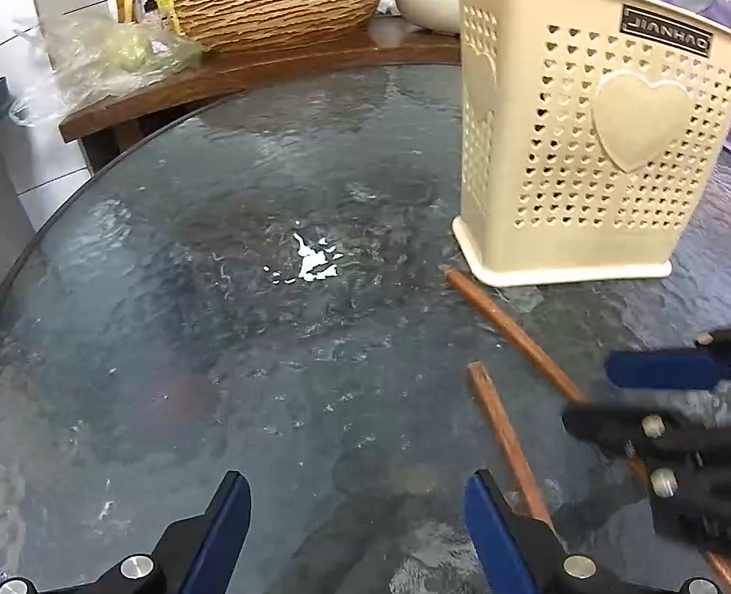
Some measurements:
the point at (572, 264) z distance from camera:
22.6 cm
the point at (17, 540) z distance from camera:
13.2 cm
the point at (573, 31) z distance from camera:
13.7 cm
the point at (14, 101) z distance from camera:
53.4 cm
